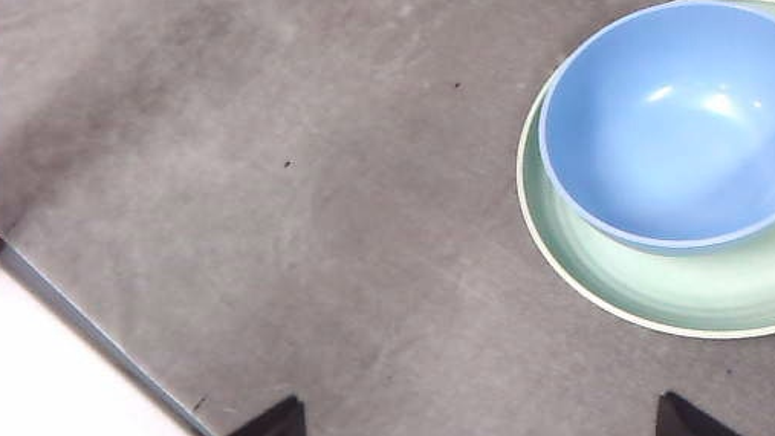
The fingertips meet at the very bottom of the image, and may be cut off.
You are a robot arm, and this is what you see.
Input: Can you see if the blue bowl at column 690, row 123 is left of the fingertips? Yes or no?
Output: No.
Input: For this image, determine the depth of the blue bowl.
Output: 38.9 centimeters.
